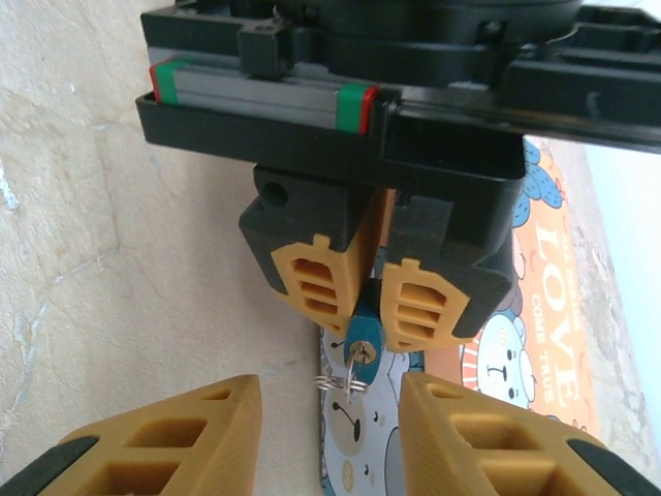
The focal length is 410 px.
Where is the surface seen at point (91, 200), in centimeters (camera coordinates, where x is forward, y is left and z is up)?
(13.9, 8.1, 1.5)

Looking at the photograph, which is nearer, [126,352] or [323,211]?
[323,211]

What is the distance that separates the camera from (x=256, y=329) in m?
0.17

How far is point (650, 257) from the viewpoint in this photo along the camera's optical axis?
564 millimetres

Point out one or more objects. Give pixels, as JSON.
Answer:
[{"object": "thin silver wire key ring", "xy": [338, 383]}]

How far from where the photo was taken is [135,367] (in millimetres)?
139

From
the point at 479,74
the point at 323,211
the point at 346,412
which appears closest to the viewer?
the point at 479,74

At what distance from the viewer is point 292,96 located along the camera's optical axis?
0.07 m

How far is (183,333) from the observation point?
0.15 meters

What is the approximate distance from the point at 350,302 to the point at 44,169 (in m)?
0.11

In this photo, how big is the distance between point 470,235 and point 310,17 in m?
0.04

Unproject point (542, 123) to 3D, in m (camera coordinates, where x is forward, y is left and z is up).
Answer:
(0.061, -0.033, 0.019)

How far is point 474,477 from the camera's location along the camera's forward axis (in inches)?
2.18

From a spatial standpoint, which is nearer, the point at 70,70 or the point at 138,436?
the point at 138,436

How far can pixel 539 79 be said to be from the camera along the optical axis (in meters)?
0.06

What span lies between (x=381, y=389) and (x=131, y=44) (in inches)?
6.47

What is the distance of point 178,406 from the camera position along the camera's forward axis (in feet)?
0.25
